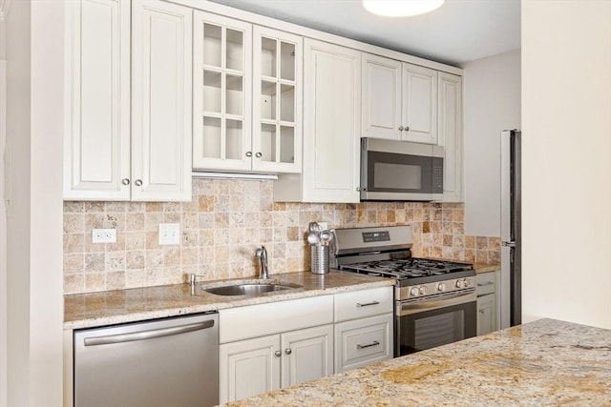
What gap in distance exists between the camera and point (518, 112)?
11.7ft

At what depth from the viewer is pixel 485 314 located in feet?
11.7

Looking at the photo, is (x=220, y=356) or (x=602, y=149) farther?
(x=220, y=356)

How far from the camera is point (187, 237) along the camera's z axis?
2.85 metres

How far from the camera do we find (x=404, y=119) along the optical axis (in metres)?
3.50

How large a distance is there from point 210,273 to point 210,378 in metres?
0.80

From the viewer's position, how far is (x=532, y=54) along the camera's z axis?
1.69 m

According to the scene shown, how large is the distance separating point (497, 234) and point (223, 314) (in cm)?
230

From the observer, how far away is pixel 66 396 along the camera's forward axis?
190cm

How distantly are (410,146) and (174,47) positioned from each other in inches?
69.6

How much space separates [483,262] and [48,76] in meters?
3.14

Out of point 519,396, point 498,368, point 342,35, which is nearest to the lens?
point 519,396

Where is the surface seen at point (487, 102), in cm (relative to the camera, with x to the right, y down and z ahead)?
(138, -77, 378)

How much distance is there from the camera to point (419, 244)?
410 centimetres

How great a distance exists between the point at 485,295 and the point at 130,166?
2577mm

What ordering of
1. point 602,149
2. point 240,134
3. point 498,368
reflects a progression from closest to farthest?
point 498,368
point 602,149
point 240,134

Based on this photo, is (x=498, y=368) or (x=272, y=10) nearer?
(x=498, y=368)

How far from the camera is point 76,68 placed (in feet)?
7.29

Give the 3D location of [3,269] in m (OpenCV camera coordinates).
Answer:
(-1.79, 0.39, 2.96)

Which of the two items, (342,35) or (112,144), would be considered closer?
(112,144)

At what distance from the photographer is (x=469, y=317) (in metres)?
3.38

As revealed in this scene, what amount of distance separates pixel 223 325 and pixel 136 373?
43cm

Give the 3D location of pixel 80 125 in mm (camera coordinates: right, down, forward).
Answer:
(-1007, -351, 2229)
